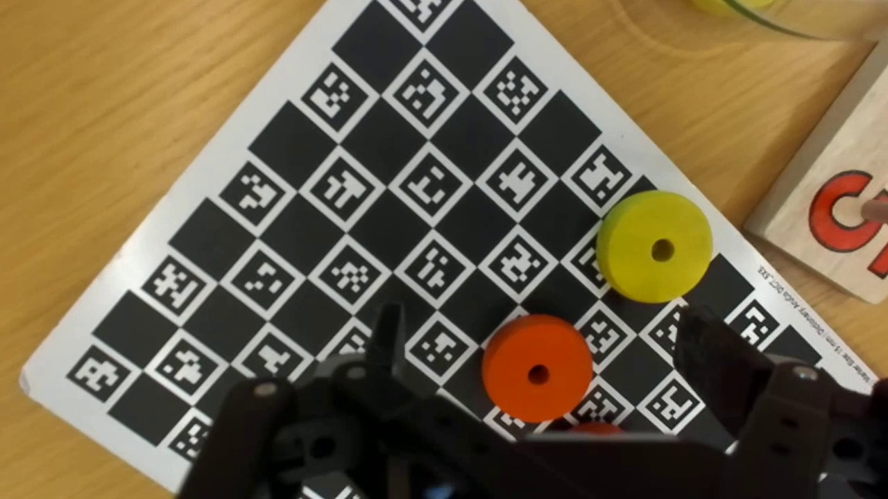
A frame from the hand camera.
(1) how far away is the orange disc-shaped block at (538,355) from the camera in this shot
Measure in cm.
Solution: It's about 16.7 cm away.
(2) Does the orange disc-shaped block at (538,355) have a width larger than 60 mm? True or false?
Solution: false
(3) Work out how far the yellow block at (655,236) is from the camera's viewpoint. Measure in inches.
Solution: About 6.4 in.
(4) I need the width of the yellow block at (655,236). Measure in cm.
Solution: It's about 3.7 cm across.
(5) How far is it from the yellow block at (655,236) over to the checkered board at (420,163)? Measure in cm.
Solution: Around 7.8 cm.
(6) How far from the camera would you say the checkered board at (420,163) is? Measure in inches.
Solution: 6.4 in or so.
